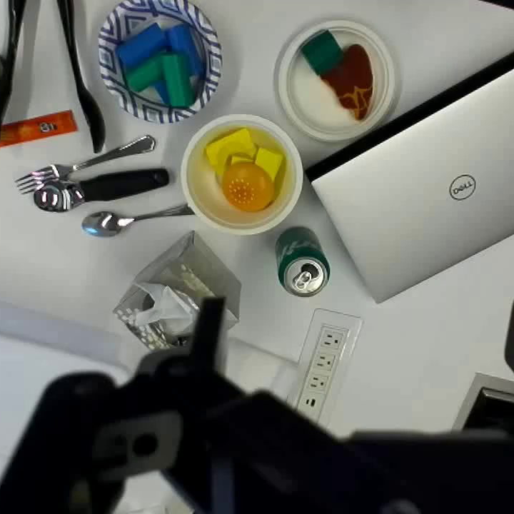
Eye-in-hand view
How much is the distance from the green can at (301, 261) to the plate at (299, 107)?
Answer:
The distance of the green can from the plate is about 20.9 cm.
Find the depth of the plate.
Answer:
From the lens, the plate is about 68.6 cm away.
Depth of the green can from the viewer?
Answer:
The range from the camera to the green can is 63.2 cm.
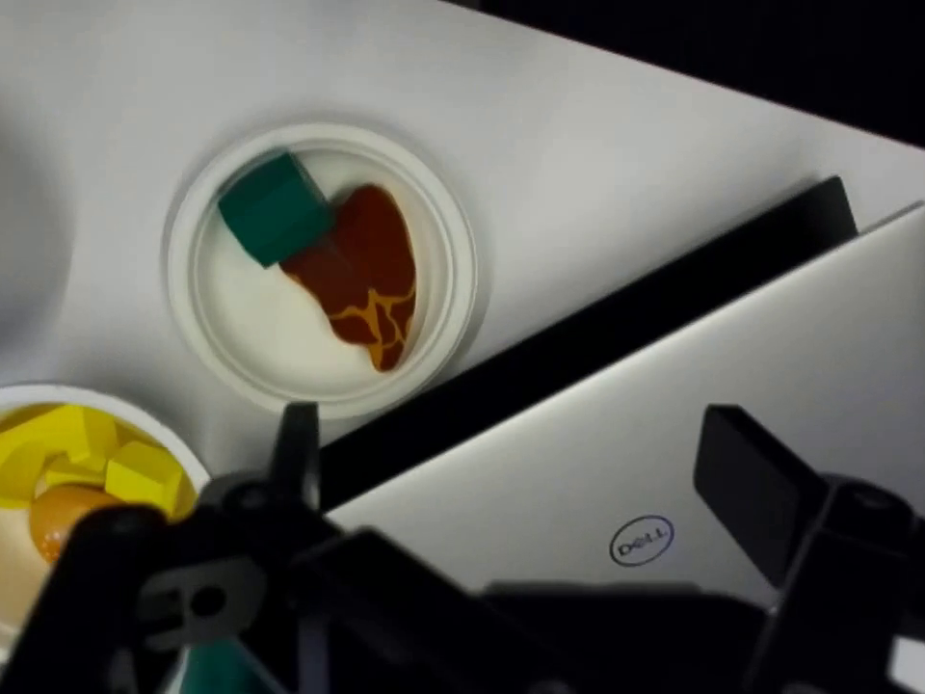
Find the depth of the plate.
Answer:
From the lens, the plate is about 36.2 cm away.
